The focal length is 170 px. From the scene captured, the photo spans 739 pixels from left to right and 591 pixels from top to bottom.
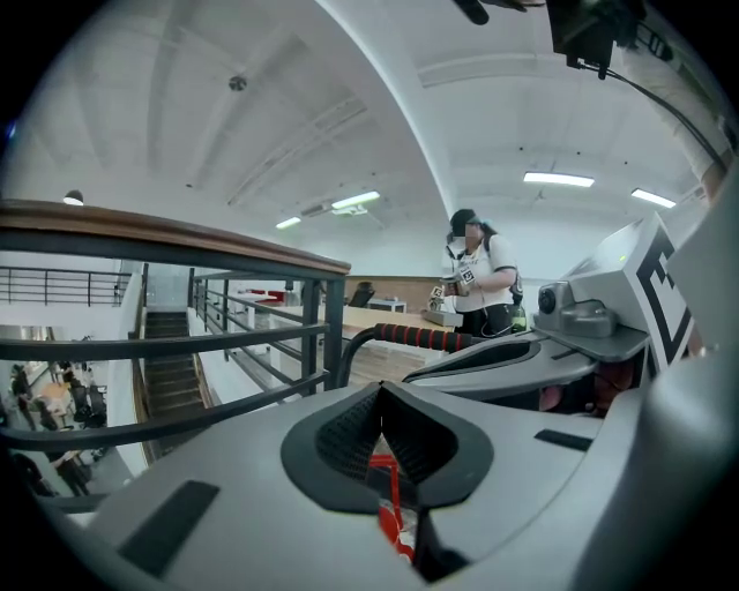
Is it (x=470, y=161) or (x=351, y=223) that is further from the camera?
(x=351, y=223)

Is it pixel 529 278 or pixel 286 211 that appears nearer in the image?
pixel 529 278

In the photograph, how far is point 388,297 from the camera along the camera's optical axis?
4889 mm

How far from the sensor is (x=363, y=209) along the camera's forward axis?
3806mm

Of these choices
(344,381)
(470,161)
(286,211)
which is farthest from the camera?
(286,211)

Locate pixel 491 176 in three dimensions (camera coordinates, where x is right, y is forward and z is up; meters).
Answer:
(2.298, 2.725, 2.370)

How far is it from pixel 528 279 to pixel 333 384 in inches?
170.70

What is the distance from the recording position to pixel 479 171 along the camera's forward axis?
106.31 inches

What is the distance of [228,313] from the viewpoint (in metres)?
1.42

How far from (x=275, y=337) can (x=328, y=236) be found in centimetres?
601.3

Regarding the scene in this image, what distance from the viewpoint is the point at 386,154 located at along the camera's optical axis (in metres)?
2.70

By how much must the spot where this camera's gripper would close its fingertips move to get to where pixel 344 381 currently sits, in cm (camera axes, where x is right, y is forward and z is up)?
(-8.1, 27.2, -15.0)

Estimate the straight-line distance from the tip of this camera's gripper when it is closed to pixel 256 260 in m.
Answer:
0.41

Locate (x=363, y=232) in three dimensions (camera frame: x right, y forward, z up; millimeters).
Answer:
(-392, 5202, 1907)

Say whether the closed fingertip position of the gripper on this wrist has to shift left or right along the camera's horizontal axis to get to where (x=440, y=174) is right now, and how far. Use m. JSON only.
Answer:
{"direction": "right", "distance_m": 0.853}

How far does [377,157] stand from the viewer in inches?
110.23

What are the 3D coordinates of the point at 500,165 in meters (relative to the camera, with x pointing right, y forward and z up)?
(2.156, 2.239, 2.239)

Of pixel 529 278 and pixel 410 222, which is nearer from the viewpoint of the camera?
pixel 529 278

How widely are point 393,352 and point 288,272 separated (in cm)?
260.8

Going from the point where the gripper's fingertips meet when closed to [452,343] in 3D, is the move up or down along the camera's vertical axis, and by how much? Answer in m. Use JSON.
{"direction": "down", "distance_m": 0.036}

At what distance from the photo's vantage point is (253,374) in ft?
3.57

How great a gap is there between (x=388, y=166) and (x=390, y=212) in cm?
174.2

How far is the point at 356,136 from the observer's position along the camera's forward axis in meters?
2.34

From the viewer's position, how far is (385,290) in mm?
4939

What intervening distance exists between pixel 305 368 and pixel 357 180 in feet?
13.40

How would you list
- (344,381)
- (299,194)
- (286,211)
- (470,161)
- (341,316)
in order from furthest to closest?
(286,211) > (299,194) > (470,161) > (341,316) > (344,381)

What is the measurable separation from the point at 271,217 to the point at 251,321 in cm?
496.2
